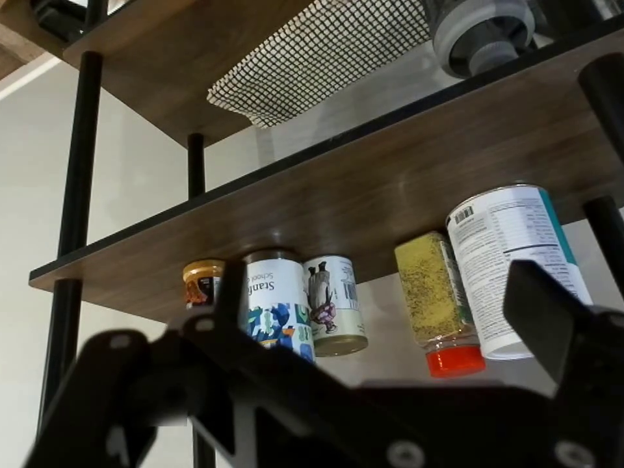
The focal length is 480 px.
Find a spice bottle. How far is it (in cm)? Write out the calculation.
Position in the image: (432, 285)
Edges: (416, 237), (457, 376)
Size in the image = √((457 − 416)² + (376 − 237)²) = 145 px
Actual size ≈ 14.9 cm
Distance from the camera = focal length × actual size ÷ size in the image = 480 × 14.9 ÷ 145 = 49.3 cm
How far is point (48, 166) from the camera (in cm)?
133.5
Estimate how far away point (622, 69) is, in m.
0.31
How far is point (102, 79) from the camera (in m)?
0.76
